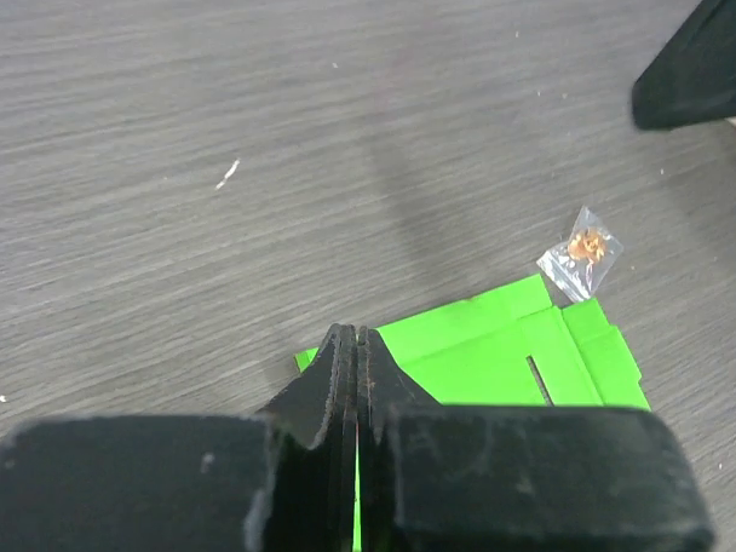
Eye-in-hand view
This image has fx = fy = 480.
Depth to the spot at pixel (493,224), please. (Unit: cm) 30.4 centimetres
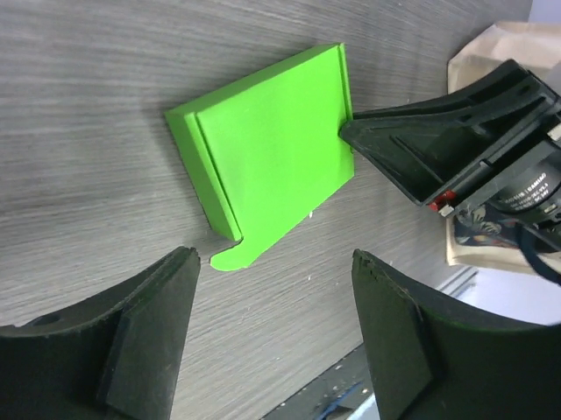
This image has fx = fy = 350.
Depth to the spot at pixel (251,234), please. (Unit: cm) 21.6 centimetres
